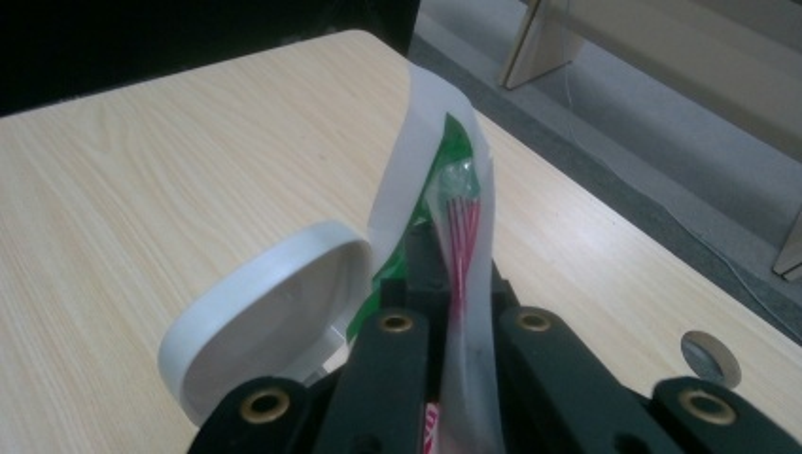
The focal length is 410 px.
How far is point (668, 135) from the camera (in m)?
1.81
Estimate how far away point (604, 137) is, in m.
1.70
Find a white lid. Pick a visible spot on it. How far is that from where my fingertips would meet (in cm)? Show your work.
Where the fingertips would meet: at (432, 251), depth ≈ 11.2 cm
White lid: at (263, 326), depth ≈ 13.0 cm
Forward = object depth - fingertip depth = 13.0 - 11.2 = 1.8 cm
Right of the fingertips ≈ -5.2 cm
Down from the fingertips ≈ 2.5 cm
Total distance = √(forward² + right² + down²) = √(1.8² + (-5.2)² + 2.5²) = 6.0 cm
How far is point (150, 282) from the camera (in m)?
0.29
